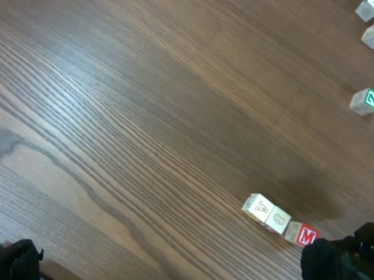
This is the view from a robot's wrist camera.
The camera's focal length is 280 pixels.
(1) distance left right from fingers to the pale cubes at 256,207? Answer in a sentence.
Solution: The left-right offset of the pale cubes at 256,207 with respect to the end effector is 115 millimeters to the right.
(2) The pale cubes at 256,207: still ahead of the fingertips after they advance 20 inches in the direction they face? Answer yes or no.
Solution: no
